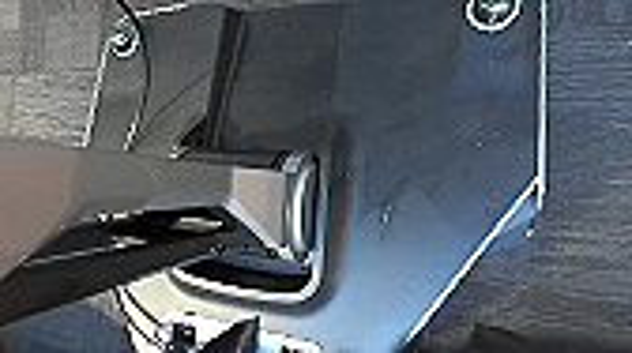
Is pixel (272,223) nearer than 70 cm to the camera or not?
(a) Yes (b) No
-> a
Pixel (453,80) is it farther from camera than pixel (126,125)?
(a) Yes (b) No
-> b
In terms of distance to the camera, which is greater: pixel (295,137) or pixel (295,238)?
(a) pixel (295,238) (b) pixel (295,137)
-> b
Would pixel (302,291) be more than 20 cm from the camera in this shot?
(a) No (b) Yes
-> b
Let me know the depth of pixel (408,170).
(a) 79.4 cm (b) 38.8 cm
-> b
How far is pixel (126,125) to pixel (272,223)?
(a) 36.1 cm (b) 59.9 cm
-> a
